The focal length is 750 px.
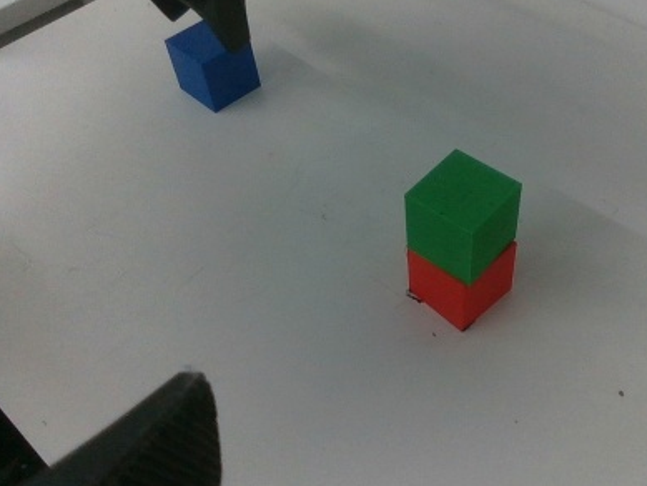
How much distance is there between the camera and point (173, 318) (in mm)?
522

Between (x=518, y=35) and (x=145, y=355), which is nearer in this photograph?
(x=145, y=355)

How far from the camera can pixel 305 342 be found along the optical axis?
0.496 metres

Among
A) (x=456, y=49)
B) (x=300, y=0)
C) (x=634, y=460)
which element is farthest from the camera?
(x=300, y=0)

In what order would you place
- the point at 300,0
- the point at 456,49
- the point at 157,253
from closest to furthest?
the point at 157,253 → the point at 456,49 → the point at 300,0

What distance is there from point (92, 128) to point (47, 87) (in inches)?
2.98

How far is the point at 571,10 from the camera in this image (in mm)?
677

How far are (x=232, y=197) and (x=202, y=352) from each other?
13.3 cm

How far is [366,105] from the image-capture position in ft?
2.059

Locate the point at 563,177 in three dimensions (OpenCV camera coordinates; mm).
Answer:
(182, -50, 556)

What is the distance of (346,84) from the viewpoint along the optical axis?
64.6 centimetres

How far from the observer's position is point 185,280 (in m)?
0.540

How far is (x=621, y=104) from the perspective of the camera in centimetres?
59.8

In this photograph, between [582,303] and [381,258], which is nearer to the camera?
[582,303]

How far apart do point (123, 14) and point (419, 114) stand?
1.040ft

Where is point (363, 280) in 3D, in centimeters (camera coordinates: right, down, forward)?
(2.8, 2.6, 52.0)

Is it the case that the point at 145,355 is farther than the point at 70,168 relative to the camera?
No

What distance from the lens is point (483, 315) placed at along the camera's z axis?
49.0 cm

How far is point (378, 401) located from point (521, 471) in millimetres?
94

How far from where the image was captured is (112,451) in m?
0.092

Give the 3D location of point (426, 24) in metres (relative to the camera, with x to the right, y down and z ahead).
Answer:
(0.095, -0.202, 0.686)

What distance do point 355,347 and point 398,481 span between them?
9.3cm

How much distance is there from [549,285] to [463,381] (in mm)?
95
